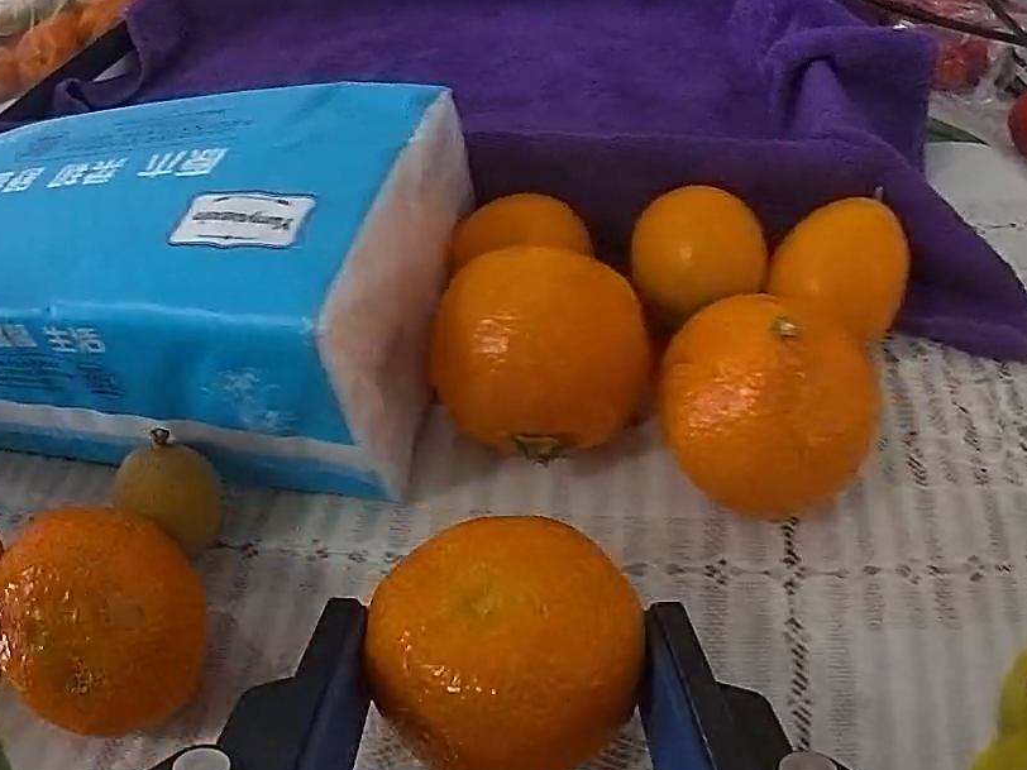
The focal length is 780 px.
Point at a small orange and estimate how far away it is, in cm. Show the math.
Location: (506, 634)
Endpoints: (401, 736), (613, 563)
Span in the image = √((613 − 401)² + (736 − 563)²) = 274 px
Real span ≈ 3.7 cm
Distance = focal length × real span ÷ span in the image = 780 × 3.7 ÷ 274 = 10.5 cm
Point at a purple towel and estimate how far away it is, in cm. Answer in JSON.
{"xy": [605, 73], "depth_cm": 28.0}
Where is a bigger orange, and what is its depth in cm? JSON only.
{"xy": [99, 611], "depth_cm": 11.2}
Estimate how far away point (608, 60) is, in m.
0.29
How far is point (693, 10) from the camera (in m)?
0.31
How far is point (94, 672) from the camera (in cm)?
11.0
